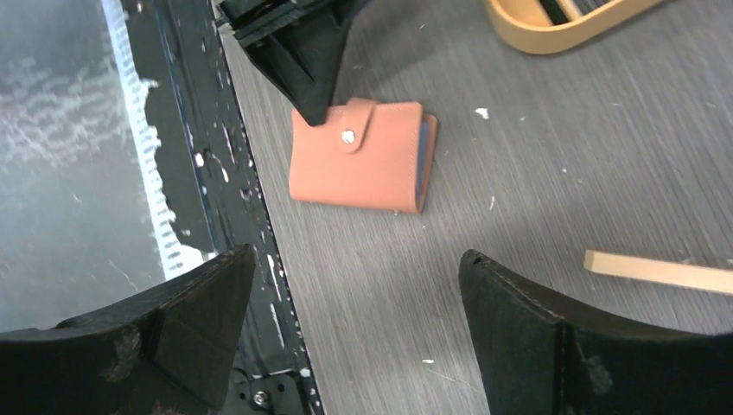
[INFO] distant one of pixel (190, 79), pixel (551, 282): Pixel (190, 79).
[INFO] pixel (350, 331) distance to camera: 296 millimeters.
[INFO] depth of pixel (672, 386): 52 millimeters.
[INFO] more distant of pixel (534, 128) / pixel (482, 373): Pixel (534, 128).
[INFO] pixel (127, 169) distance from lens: 379 millimeters.
